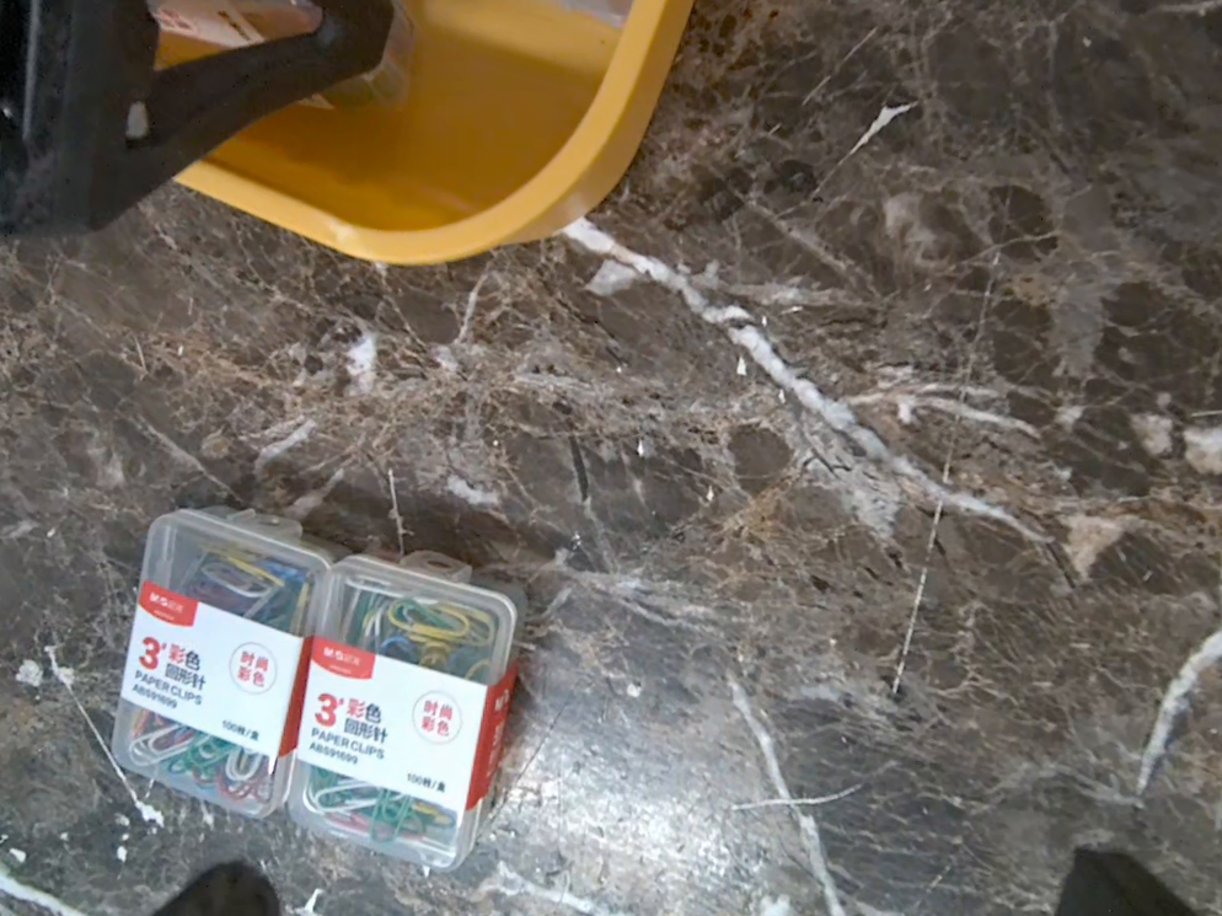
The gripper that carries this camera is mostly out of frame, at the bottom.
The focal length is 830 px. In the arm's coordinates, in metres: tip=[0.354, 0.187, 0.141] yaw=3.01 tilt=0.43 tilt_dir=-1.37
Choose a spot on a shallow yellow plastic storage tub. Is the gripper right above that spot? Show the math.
Shallow yellow plastic storage tub: at (462, 171)
Spot straight below the gripper: (743, 605)
Error right in the image ~ -0.076 m
Error up in the image ~ 0.108 m
Image right, in the arm's axes = (cos(yaw), sin(yaw)) = (cos(3.01), sin(3.01)) = (-0.991, 0.131)
Image up, in the arm's axes = (-sin(yaw), cos(yaw)) = (-0.131, -0.991)
Move = error right * image right + error up * image up = -0.076 * (-0.991, 0.131) + 0.108 * (-0.131, -0.991) = (0.061, -0.117) m
Target = tip + move = (0.354, 0.187) + (0.061, -0.117) = (0.415, 0.070) m
Length of the move = sqrt(0.061**2 + (-0.117)**2) = 0.132 m
Lined up (within 0.02 m)? 0.132 >= 0.02, so no
